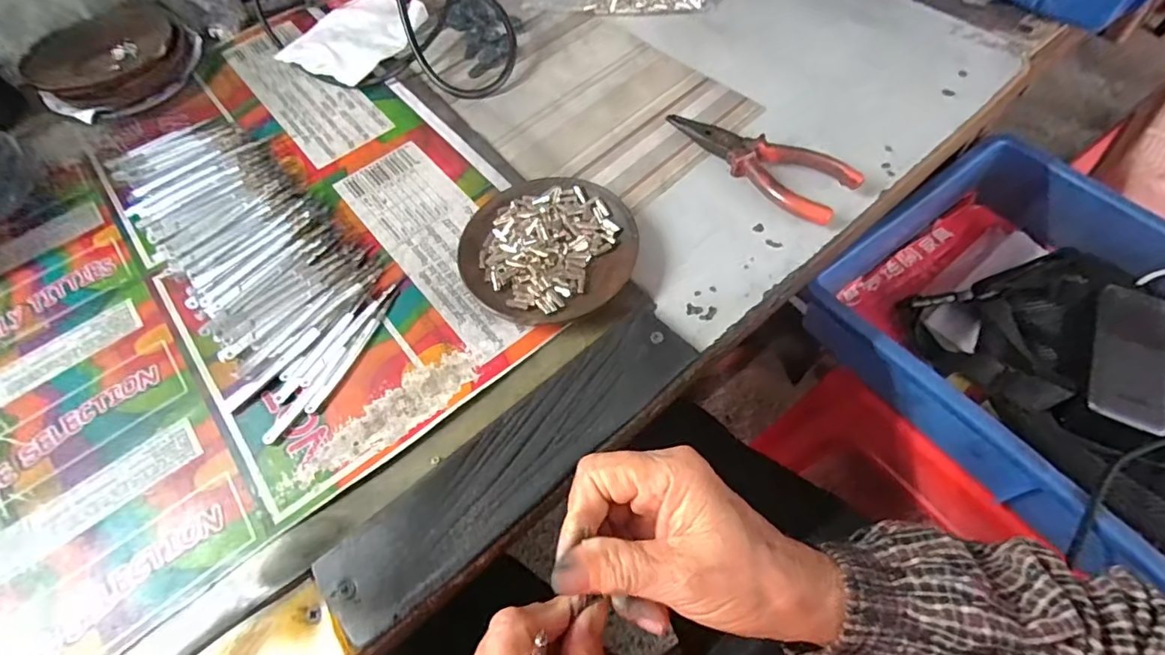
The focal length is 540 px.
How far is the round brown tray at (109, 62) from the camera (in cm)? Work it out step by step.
Edge pixels: (42, 100), (200, 35)
Real span ≈ 14.8 cm
Span in the image = √((200 - 42)² + (100 - 35)²) = 171 px
Depth = focal length × real span / span in the image = 540 × 14.8 / 171 = 46.7 cm
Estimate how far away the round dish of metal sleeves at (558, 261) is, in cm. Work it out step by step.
Edge pixels: (456, 251), (639, 251)
Real span ≈ 12.2 cm
Span in the image = 639 - 456 = 183 px
Depth = focal length × real span / span in the image = 540 × 12.2 / 183 = 36.0 cm
